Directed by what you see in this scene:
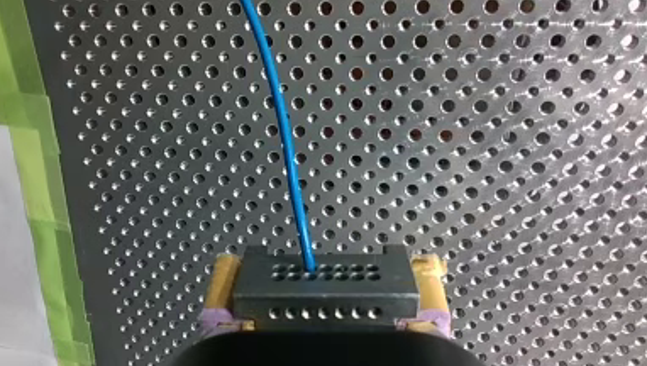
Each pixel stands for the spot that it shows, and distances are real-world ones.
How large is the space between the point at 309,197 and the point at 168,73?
132 mm

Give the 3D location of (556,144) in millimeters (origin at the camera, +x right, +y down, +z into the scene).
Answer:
(150, -24, 331)

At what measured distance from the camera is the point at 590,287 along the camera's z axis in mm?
364

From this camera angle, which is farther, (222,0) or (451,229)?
(451,229)

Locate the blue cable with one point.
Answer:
(287,153)

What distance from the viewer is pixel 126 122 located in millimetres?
381

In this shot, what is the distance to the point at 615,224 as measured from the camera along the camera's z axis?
0.344m

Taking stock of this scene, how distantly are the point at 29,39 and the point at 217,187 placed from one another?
0.169m

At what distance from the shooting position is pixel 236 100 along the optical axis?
0.359m

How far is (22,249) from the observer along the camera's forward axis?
449 mm

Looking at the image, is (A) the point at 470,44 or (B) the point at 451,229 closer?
(A) the point at 470,44

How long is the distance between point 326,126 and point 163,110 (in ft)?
0.393

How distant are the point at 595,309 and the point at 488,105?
0.172 m

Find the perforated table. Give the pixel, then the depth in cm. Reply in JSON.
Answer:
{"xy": [508, 153], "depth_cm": 33.9}

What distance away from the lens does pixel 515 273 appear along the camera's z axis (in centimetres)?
37.0

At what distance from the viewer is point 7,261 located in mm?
460

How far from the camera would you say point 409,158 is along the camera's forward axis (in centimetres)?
35.2

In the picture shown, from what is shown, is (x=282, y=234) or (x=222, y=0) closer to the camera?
(x=222, y=0)

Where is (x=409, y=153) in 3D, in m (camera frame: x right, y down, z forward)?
(0.059, -0.020, 0.351)
